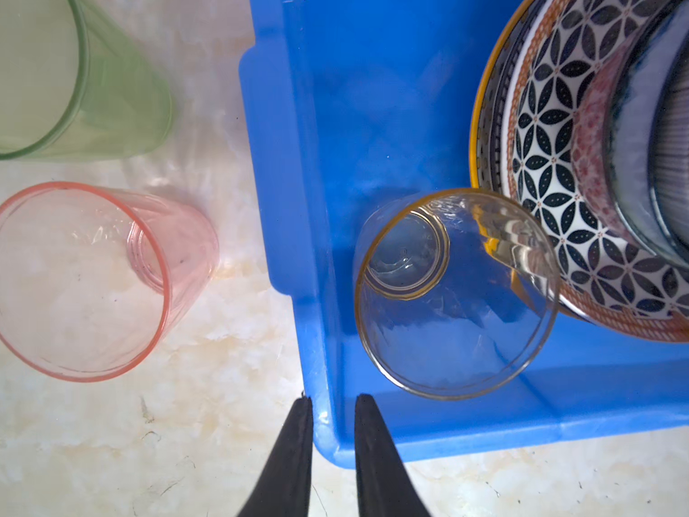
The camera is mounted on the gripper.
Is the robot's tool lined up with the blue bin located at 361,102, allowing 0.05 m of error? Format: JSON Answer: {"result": false}
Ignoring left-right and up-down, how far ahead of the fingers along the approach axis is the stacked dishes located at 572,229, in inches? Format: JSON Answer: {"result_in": 4.2}
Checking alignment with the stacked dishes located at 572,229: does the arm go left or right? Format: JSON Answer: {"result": "right"}
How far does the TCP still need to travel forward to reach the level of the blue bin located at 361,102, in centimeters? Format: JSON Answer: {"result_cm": 15.7}
